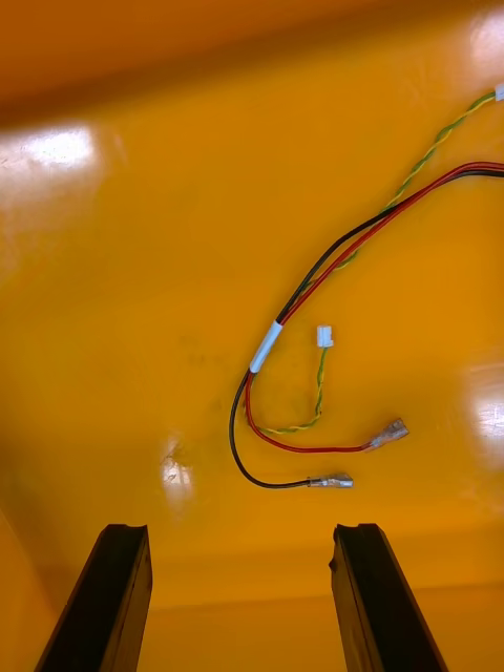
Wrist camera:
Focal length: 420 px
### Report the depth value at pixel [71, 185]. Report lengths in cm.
approximately 15.6 centimeters

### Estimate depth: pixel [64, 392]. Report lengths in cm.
approximately 19.0 centimeters

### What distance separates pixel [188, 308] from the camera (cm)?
approximately 17.1 centimeters

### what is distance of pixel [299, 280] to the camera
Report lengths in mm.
approximately 164 millimeters

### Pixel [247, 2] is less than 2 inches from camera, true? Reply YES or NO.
NO

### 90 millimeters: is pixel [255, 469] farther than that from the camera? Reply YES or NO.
YES

